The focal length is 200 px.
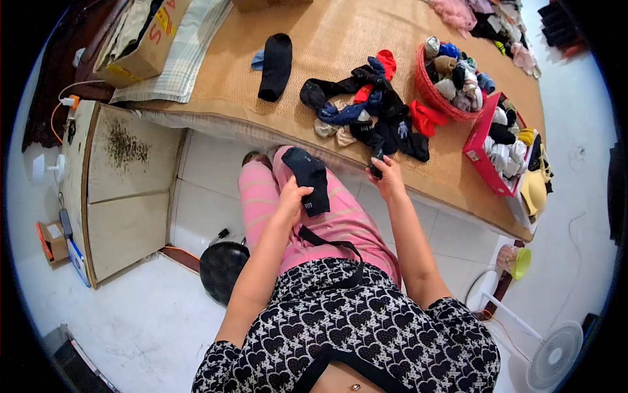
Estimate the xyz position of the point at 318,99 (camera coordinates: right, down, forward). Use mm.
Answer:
(10, -253, 499)

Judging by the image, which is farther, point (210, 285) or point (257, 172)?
point (210, 285)

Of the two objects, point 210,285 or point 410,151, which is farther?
point 210,285

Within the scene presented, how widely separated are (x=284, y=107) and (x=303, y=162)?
178 mm

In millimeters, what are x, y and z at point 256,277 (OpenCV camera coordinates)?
(-113, 160, 352)

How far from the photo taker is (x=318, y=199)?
461 mm

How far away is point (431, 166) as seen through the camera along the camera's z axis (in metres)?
0.537

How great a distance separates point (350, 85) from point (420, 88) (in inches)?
9.35

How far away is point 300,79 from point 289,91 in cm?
5.0

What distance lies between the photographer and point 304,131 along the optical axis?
53.1cm

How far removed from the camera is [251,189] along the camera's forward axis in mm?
547

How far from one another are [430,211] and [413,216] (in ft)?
2.431

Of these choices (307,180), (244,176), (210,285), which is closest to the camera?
(307,180)

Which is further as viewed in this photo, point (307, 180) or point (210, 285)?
point (210, 285)

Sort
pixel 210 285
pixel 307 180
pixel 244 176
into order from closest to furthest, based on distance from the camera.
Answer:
1. pixel 307 180
2. pixel 244 176
3. pixel 210 285

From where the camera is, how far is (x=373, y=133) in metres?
0.506

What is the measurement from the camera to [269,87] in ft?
1.692

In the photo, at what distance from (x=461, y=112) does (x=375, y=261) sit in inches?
19.33

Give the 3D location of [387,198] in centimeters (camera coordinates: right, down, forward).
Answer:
(17.0, 1.0, 44.9)

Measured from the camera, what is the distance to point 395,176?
439 mm

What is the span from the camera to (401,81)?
0.523m

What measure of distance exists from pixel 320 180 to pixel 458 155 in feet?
1.544

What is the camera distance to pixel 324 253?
1.381 ft
